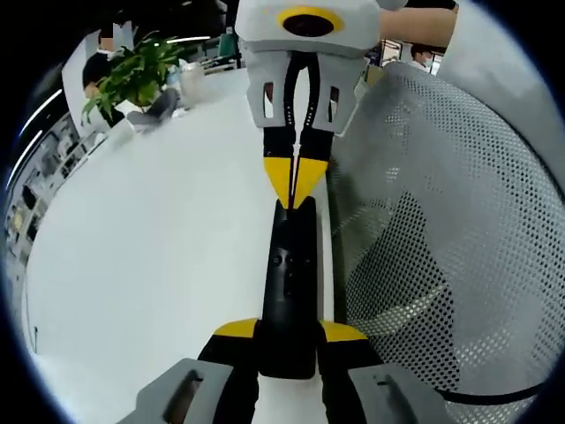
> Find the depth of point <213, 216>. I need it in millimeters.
179 mm
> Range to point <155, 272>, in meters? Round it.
0.14 m
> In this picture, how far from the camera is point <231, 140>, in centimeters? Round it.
26 cm
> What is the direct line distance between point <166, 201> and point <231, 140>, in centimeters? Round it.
14 cm
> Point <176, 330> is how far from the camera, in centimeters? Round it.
11 cm
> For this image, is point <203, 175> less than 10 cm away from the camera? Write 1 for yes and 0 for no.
0
